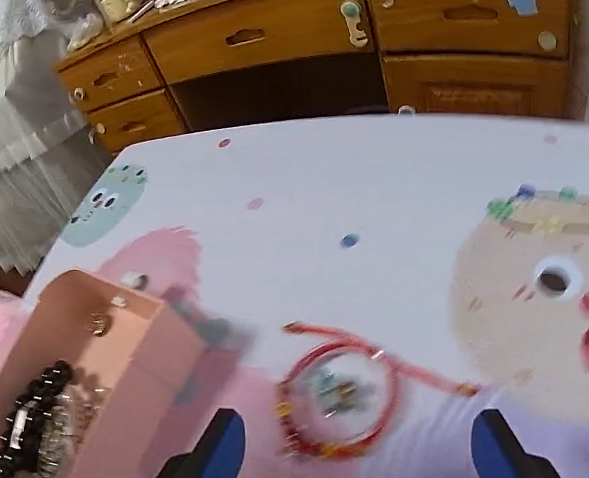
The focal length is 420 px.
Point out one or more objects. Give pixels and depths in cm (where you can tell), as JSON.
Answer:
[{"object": "black bead bracelet", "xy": [27, 430]}, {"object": "table", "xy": [425, 217], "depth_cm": 26.3}, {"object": "peach tray", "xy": [151, 361], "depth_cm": 21.3}, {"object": "red string bracelet", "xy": [340, 406]}]

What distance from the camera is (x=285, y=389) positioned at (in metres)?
0.21

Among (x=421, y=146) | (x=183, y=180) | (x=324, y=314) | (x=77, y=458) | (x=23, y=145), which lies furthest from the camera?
(x=23, y=145)

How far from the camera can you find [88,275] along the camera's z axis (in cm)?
26.7

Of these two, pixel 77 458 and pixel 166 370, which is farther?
pixel 166 370

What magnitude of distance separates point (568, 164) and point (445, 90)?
0.51m

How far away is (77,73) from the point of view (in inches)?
37.11

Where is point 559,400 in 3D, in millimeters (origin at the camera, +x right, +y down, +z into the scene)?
(125, 74, 160)

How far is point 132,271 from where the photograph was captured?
32.6 centimetres

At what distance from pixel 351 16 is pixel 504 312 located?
630mm

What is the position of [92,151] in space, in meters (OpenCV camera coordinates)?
(-0.647, -0.296, 1.213)

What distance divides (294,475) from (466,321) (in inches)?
4.72

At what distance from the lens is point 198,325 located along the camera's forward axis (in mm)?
265

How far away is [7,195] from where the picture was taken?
1313 millimetres

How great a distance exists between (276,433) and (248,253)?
13.1 cm

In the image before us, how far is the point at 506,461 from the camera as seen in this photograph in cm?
7.5

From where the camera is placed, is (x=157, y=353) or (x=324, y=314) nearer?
(x=157, y=353)

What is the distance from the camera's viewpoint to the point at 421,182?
11.28 inches
